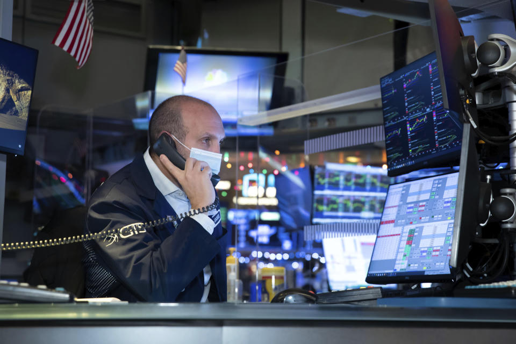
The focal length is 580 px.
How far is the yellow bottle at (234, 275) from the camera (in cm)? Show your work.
Edges: (233, 247), (235, 302)
True size ≈ 31.0 cm
Size in the image = √((235 − 233)² + (302 − 247)²) = 55 px
Distance = focal length × true size ÷ size in the image = 580 × 31.0 ÷ 55 = 326.9 cm
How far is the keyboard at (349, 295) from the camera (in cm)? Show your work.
Edges: (316, 299), (382, 292)
True size ≈ 17.7 cm
Size in the image = √((382 − 316)² + (299 − 292)²) = 66 px
Distance = focal length × true size ÷ size in the image = 580 × 17.7 ÷ 66 = 155.5 cm
